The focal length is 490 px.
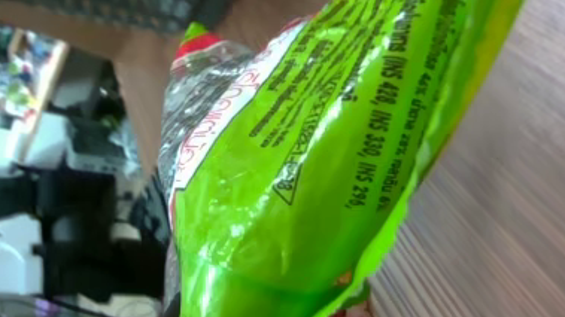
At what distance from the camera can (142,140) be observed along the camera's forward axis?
0.733 meters

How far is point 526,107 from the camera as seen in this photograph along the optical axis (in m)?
0.285

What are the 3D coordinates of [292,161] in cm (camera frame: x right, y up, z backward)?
(0.1, 0.0, -7.0)

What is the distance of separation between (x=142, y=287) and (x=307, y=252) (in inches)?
18.13

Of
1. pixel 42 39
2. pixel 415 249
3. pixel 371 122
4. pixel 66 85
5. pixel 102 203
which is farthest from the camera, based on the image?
pixel 102 203

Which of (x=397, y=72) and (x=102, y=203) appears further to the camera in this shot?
(x=102, y=203)

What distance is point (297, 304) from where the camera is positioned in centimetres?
7.0

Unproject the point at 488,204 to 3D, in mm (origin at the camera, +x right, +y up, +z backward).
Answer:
(117, -26, -293)

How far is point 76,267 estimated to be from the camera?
0.439m

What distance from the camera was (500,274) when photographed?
0.924 feet

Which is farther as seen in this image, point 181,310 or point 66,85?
point 66,85

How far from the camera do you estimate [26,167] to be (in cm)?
247.7

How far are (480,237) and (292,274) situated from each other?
25.3cm

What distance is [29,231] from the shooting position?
0.441 m

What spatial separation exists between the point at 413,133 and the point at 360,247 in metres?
0.018

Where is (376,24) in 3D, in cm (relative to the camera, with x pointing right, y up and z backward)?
(1.5, 2.1, -7.7)

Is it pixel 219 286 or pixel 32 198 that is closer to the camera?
pixel 219 286

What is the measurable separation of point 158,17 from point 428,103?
0.558 m

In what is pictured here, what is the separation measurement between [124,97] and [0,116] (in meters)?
1.762

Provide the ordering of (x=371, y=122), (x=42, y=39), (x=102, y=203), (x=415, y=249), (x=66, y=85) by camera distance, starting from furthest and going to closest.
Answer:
(x=102, y=203) > (x=66, y=85) > (x=42, y=39) > (x=415, y=249) > (x=371, y=122)

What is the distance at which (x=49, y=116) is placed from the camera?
2.296 m

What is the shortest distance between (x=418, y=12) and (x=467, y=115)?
262 millimetres

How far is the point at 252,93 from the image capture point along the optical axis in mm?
91
